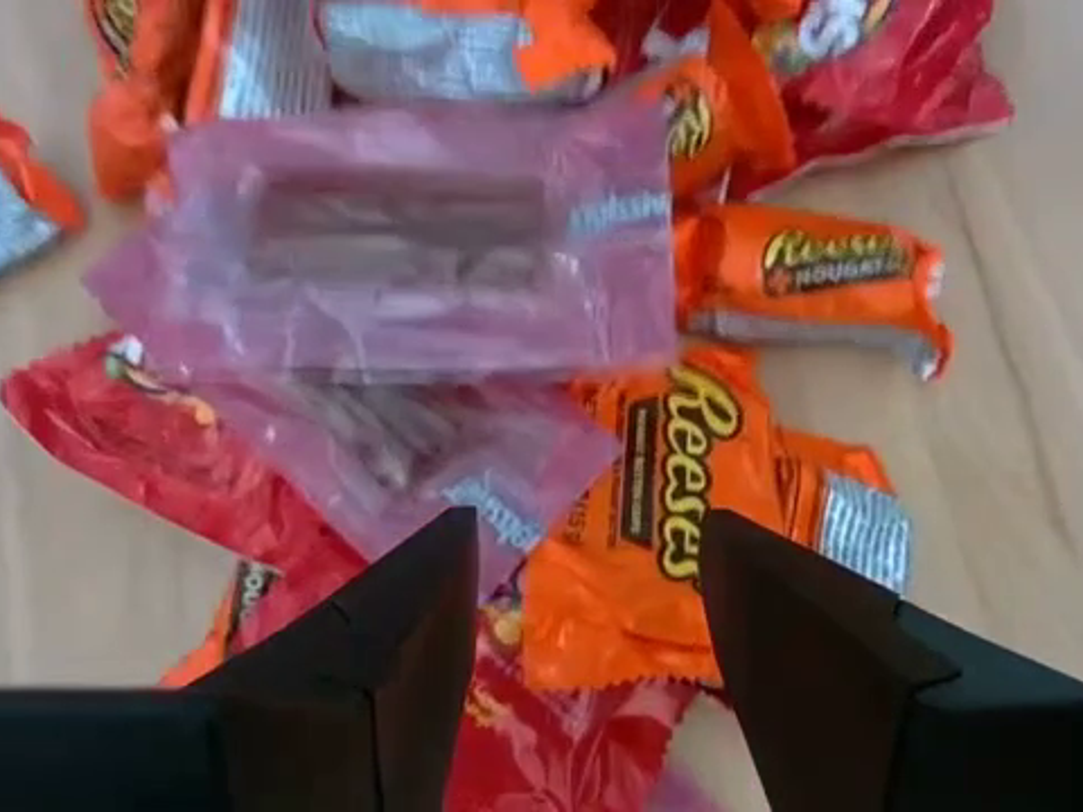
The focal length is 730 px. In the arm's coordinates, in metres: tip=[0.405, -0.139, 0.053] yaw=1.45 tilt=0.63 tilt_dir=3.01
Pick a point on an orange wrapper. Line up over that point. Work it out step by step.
Orange wrapper: pixel (648, 531)
Spot straight below the gripper: (588, 559)
Error right in the image ≈ 0.012 m
Error up in the image ≈ 0.006 m
Image right, in the arm's axes = (cos(yaw), sin(yaw)) = (cos(1.45), sin(1.45)) = (0.121, 0.993)
Image up, in the arm's axes = (-sin(yaw), cos(yaw)) = (-0.993, 0.121)
Move = error right · image right + error up · image up = 0.012 · (0.121, 0.993) + 0.006 · (-0.993, 0.121) = (-0.005, 0.013) m
New position = tip + move = (0.405, -0.139) + (-0.005, 0.013) = (0.400, -0.126) m
Distance to move = √((-0.005)² + 0.013²) = 0.014 m
Lined up before the move (within 0.02 m)? 0.014 < 0.02, so yes
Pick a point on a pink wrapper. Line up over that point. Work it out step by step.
Pink wrapper: pixel (400, 237)
Spot straight below the gripper: (588, 559)
Error right in the image ≈ -0.038 m
Error up in the image ≈ 0.066 m
Image right, in the arm's axes = (cos(yaw), sin(yaw)) = (cos(1.45), sin(1.45)) = (0.121, 0.993)
Image up, in the arm's axes = (-sin(yaw), cos(yaw)) = (-0.993, 0.121)
Move = error right · image right + error up · image up = -0.038 · (0.121, 0.993) + 0.066 · (-0.993, 0.121) = (-0.070, -0.030) m
New position = tip + move = (0.405, -0.139) + (-0.070, -0.030) = (0.335, -0.169) m
Distance to move = √((-0.070)² + (-0.030)²) = 0.076 m
Lined up before the move (within 0.02 m)? 0.076 ≥ 0.02, so no
